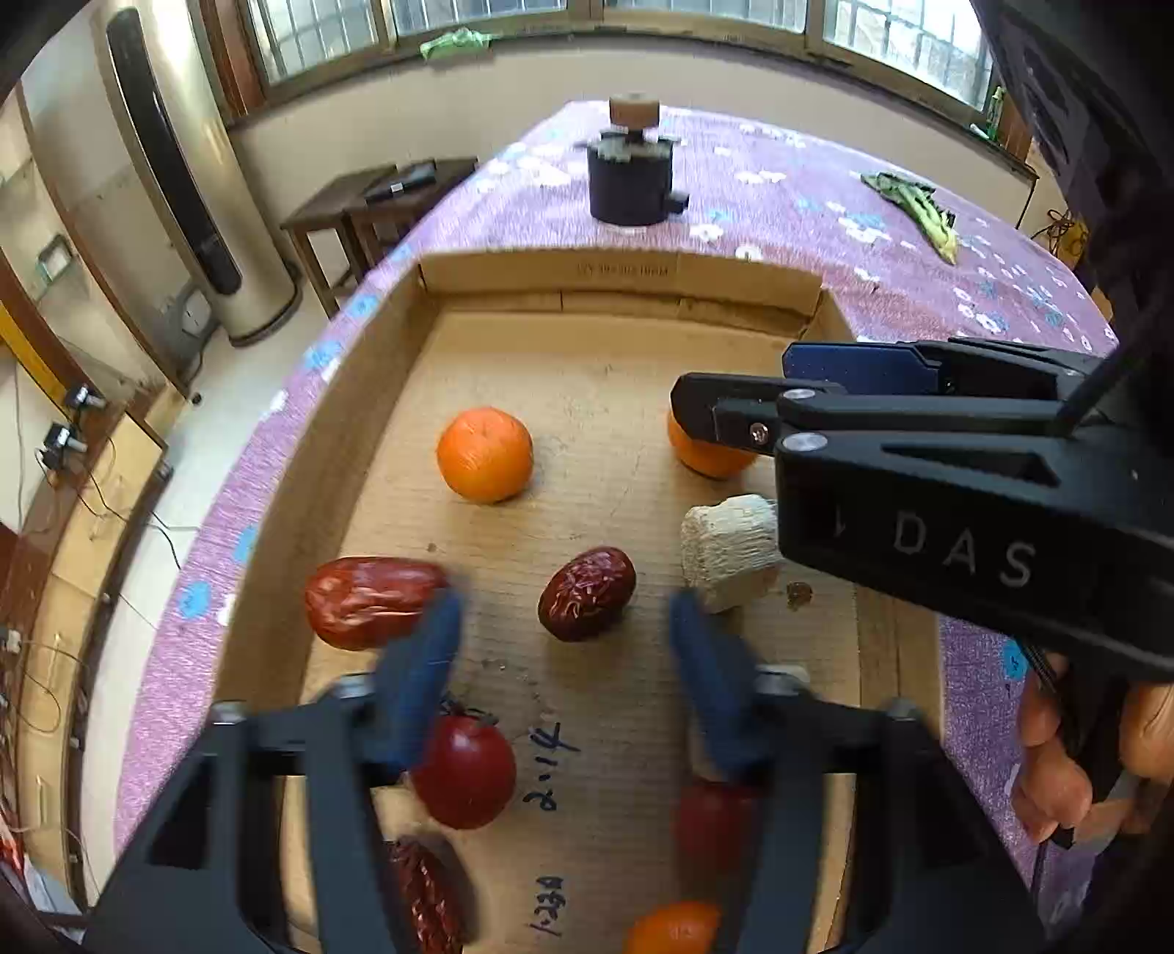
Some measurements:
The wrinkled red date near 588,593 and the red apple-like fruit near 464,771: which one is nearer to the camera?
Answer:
red apple-like fruit
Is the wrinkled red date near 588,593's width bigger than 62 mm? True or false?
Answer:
false
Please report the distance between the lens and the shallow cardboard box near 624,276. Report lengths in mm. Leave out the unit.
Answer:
196
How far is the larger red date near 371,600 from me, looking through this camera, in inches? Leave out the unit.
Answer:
4.6
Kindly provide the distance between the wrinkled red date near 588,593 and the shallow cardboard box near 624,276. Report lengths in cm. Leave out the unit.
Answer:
14.7
